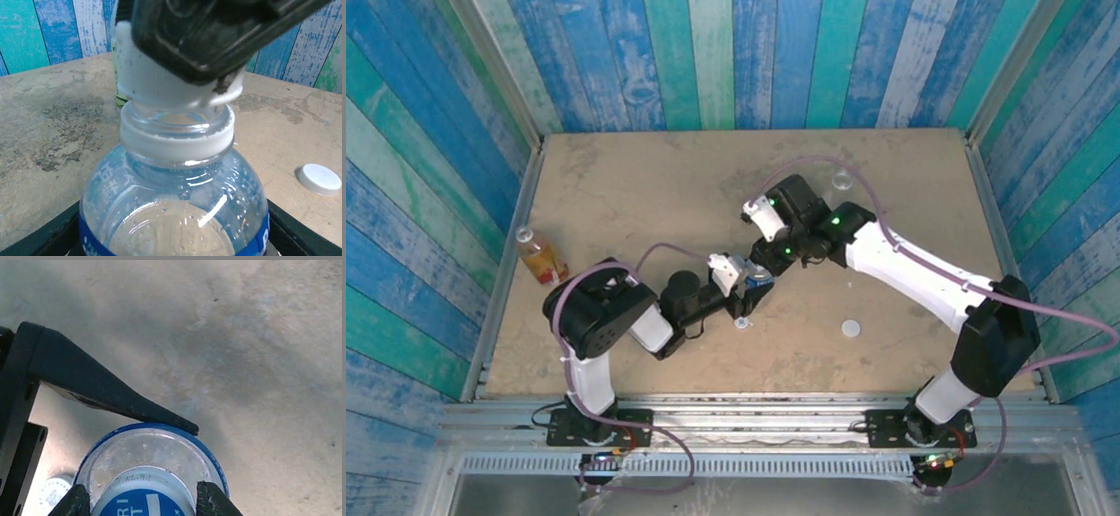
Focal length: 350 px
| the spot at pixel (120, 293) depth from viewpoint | 0.270 metres |
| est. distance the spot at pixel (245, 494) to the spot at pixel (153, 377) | 0.105 metres |
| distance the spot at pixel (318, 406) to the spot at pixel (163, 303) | 0.134 metres |
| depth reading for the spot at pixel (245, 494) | 0.249 metres |
